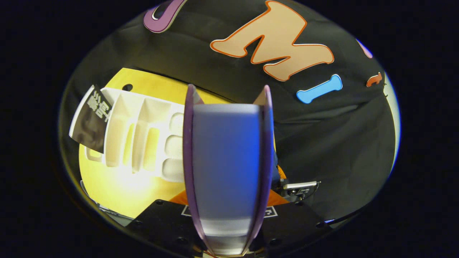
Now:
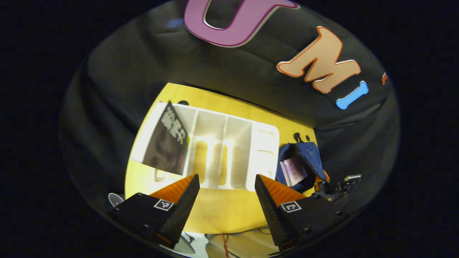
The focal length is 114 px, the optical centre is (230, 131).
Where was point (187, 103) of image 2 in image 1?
[131, 86]
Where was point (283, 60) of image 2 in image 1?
[219, 38]
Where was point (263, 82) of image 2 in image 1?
[202, 64]
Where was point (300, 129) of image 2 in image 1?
hidden
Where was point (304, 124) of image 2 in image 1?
hidden
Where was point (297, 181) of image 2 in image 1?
hidden
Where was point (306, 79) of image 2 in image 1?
[252, 60]
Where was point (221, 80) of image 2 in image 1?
[163, 63]
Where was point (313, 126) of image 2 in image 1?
hidden
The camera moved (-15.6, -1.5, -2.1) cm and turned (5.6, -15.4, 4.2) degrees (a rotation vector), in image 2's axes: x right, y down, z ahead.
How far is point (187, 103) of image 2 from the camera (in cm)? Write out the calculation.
Same point in image 1: (131, 86)
Lens distortion: too large to triangulate
Depth ~ 50.7 cm
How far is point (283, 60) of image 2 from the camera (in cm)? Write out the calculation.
Same point in image 1: (219, 38)
Lens distortion: too large to triangulate
Depth ~ 27.7 cm
